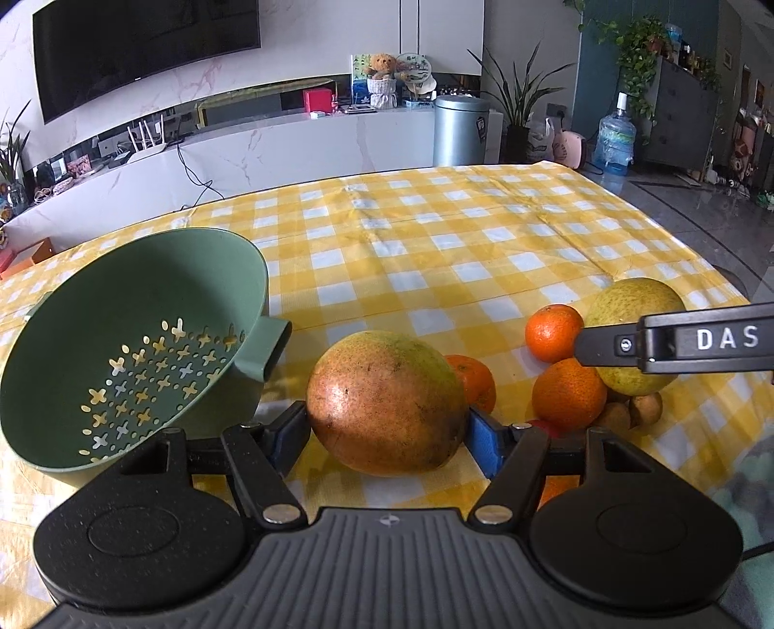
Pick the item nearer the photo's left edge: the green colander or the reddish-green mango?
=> the green colander
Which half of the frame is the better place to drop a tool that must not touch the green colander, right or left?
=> right
